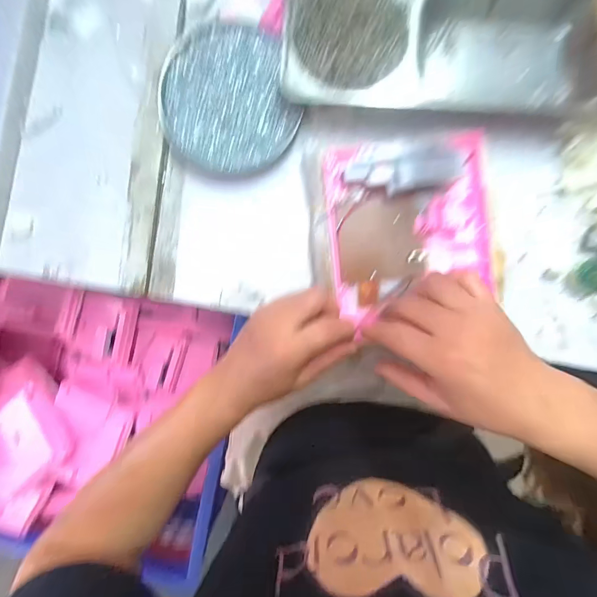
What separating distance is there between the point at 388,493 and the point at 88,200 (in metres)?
0.381

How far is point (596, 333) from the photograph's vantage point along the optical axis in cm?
33.0

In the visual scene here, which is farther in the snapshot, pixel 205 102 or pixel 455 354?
pixel 205 102

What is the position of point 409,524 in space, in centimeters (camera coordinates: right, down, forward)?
(6.8, 14.0, 21.2)

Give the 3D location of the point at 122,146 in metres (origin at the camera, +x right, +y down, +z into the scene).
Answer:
(-0.177, -0.153, 0.345)

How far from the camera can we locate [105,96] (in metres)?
0.341

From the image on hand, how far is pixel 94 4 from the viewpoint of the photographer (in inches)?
13.45

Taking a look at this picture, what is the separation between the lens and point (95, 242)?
35.5 centimetres

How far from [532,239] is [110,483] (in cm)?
45.2

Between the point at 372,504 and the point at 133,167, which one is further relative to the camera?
the point at 133,167

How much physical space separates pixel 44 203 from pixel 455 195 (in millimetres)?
404

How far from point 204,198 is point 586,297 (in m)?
0.382

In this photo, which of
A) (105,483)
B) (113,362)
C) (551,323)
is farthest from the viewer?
(113,362)

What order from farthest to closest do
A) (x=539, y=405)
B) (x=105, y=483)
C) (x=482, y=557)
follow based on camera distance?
(x=105, y=483) > (x=539, y=405) > (x=482, y=557)

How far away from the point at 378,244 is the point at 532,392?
161 mm

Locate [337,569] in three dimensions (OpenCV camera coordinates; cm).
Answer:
(2.2, 14.9, 18.9)

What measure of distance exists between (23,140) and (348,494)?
0.446 metres

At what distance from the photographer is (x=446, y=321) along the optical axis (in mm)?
239

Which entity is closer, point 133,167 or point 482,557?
point 482,557

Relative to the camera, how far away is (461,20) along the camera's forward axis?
31.1cm

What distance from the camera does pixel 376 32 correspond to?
0.290 metres

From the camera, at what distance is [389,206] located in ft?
0.988

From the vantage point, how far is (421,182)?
27.1cm
